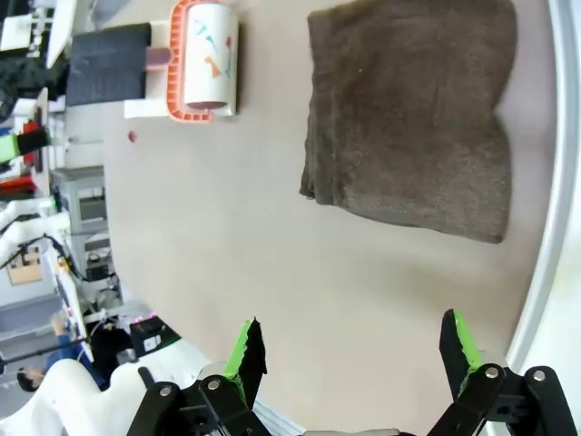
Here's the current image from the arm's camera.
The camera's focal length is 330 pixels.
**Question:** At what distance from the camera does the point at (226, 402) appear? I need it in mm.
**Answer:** 80

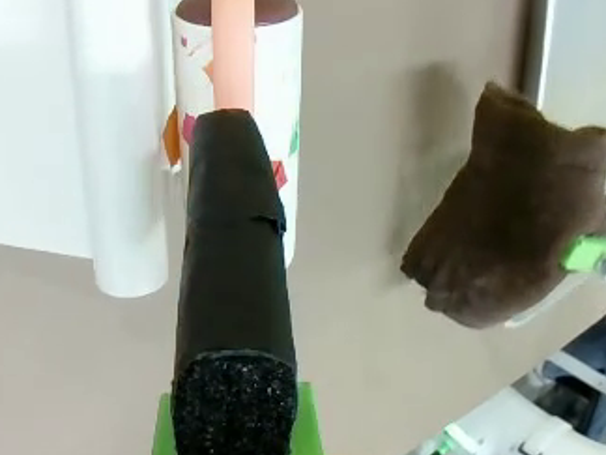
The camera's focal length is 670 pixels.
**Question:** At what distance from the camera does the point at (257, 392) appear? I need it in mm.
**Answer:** 104

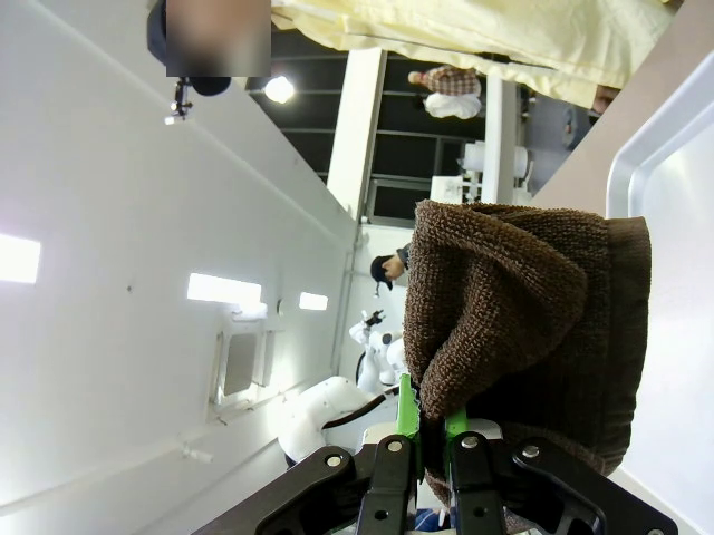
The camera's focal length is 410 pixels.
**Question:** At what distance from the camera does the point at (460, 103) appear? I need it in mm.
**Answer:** 5179

